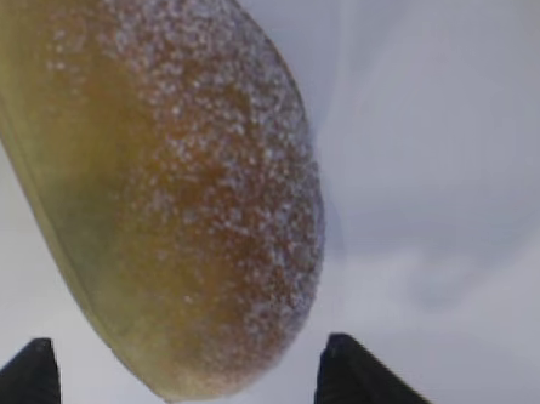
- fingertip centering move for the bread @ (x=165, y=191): 0 centimetres to the left and 4 centimetres up
